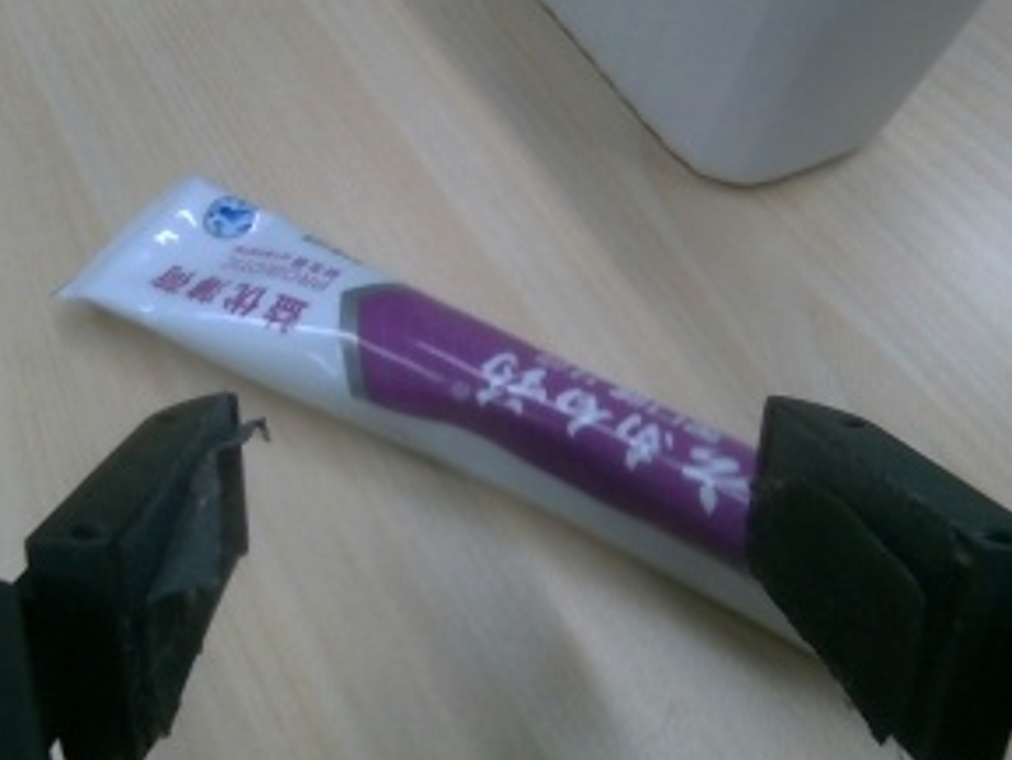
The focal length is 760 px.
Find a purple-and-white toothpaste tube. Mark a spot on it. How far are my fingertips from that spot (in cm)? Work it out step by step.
Where the fingertips would meet: pixel (485, 433), depth ≈ 11.2 cm
Purple-and-white toothpaste tube: pixel (211, 274), depth ≈ 16.6 cm
Forward = object depth − fingertip depth = 16.6 − 11.2 = 5.4 cm
Right of the fingertips ≈ -5.5 cm
Down from the fingertips ≈ -3.1 cm
Straight-line distance = √(forward² + right² + down²) = √(5.4² + (-5.5)² + (-3.1)²) = 8.3 cm
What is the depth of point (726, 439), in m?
0.138
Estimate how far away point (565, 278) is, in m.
0.192
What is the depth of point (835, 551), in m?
0.080
